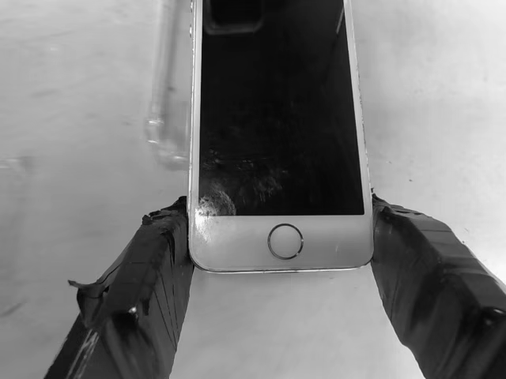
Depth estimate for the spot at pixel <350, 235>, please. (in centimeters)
9 cm
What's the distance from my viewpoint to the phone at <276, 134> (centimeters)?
9 cm
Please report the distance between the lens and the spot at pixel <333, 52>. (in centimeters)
10 cm
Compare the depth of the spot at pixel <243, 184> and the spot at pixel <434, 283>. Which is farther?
the spot at pixel <243, 184>
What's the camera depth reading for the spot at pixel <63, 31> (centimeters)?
11 cm
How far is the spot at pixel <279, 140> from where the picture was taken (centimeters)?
9 cm
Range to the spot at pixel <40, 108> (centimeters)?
11 cm
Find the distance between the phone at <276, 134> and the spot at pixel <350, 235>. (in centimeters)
4 cm
